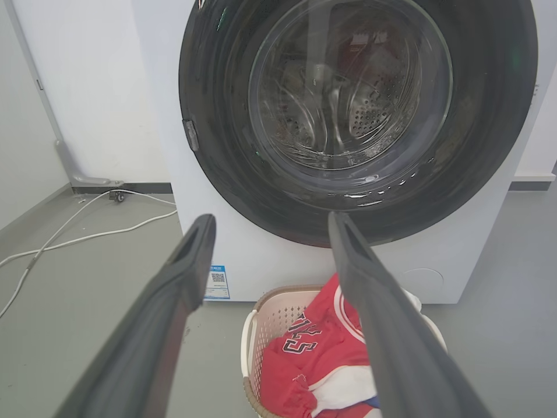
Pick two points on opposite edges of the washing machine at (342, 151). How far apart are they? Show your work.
True span ≈ 60.0 cm
Edges: (165, 151), (522, 151)
Span in the image = 522 − 165 = 357 px
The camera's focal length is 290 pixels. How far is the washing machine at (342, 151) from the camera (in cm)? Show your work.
Depth = focal length × true span ÷ span in the image = 290 × 60.0 ÷ 357 = 48.7 cm
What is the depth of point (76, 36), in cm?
91.9
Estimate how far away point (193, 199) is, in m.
0.538
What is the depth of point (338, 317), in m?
0.550
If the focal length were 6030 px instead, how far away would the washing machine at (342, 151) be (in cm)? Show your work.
Depth = focal length × true span ÷ span in the image = 6030 × 60.0 ÷ 357 = 1013.4 cm
